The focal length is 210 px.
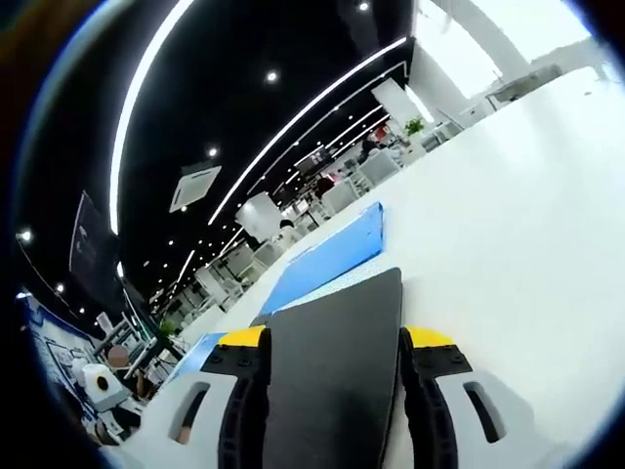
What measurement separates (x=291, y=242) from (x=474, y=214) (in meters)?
2.862

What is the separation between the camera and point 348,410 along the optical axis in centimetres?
8.9

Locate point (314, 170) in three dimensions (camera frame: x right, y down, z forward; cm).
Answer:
(-31.0, -110.0, 325.8)

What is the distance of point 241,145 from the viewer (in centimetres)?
348.8

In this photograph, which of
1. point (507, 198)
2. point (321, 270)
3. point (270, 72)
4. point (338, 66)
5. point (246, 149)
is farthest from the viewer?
point (246, 149)

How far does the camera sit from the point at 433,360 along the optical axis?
0.072m

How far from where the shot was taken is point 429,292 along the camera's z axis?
0.160 m

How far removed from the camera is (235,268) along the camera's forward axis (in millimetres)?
4789

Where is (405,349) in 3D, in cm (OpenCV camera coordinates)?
(3.6, 5.6, 8.8)

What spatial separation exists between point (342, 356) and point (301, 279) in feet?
0.979

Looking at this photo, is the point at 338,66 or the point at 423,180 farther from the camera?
the point at 338,66

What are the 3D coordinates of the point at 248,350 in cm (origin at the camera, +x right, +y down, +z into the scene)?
(-4.1, 5.4, 8.3)

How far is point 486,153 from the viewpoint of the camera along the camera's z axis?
0.312 meters

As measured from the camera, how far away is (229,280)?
446.9 cm

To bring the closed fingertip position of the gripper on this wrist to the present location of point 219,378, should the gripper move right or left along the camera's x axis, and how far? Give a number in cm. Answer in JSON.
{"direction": "left", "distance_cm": 5.8}

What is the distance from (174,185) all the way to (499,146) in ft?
12.658

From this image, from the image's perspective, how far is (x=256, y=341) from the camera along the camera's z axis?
9.1 cm

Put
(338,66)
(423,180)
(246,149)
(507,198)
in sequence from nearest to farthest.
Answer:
(507,198) → (423,180) → (338,66) → (246,149)

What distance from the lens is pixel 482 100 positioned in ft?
7.192

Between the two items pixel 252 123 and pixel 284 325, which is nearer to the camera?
pixel 284 325

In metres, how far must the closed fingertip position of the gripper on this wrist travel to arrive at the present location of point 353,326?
0.034

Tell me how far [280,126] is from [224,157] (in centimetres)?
139.4

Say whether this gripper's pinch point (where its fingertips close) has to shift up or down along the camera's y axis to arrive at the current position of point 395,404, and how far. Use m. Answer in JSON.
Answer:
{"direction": "down", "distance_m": 0.040}

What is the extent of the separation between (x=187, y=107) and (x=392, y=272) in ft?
9.631

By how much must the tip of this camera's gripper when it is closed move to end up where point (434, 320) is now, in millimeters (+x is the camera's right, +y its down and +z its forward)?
(62, 6, 2)

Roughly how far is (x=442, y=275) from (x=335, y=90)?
200.50 inches

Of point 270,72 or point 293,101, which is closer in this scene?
point 270,72
